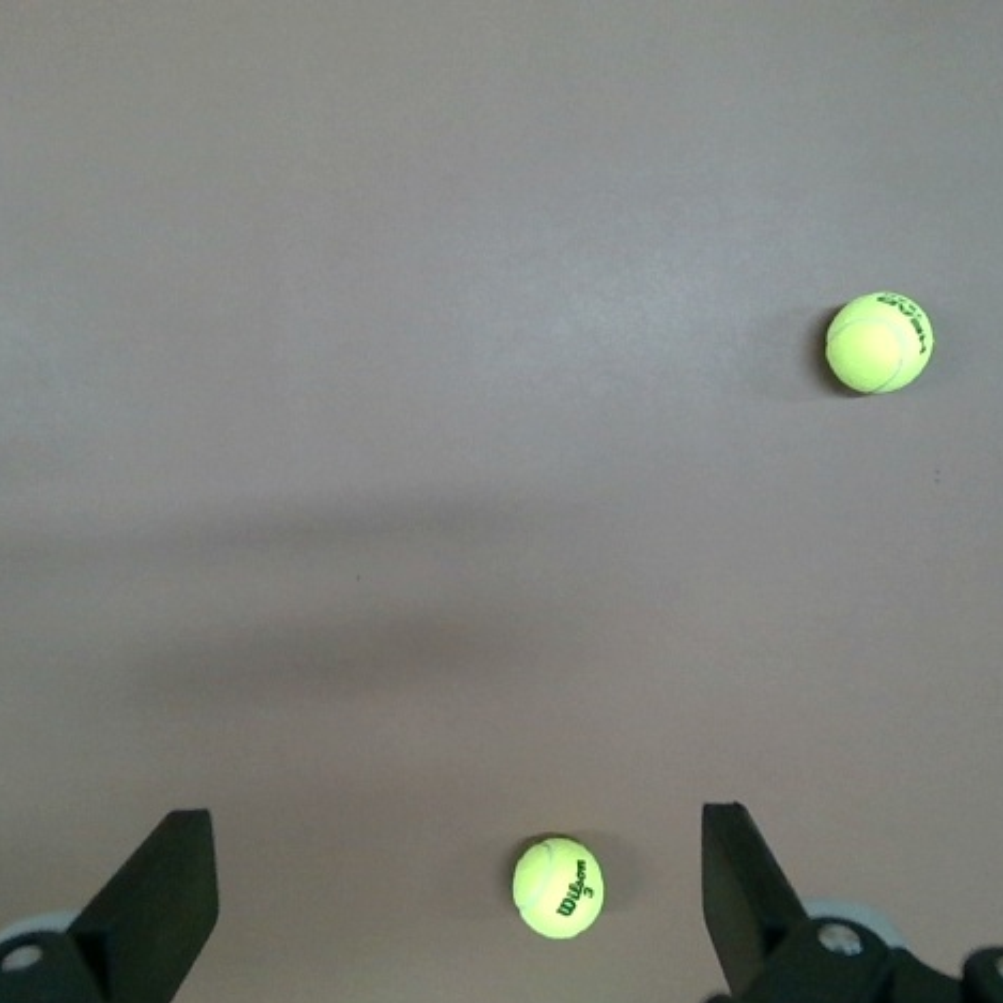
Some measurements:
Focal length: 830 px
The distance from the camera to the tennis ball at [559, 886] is 59.3 cm.
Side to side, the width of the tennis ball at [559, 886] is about 6.7 cm.
